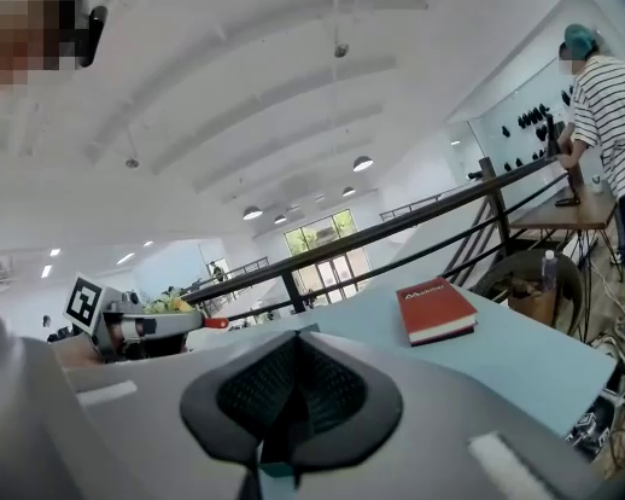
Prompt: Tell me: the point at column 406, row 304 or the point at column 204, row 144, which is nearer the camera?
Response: the point at column 406, row 304

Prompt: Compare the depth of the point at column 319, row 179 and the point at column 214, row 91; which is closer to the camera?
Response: the point at column 214, row 91

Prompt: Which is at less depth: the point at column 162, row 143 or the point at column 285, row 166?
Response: the point at column 162, row 143

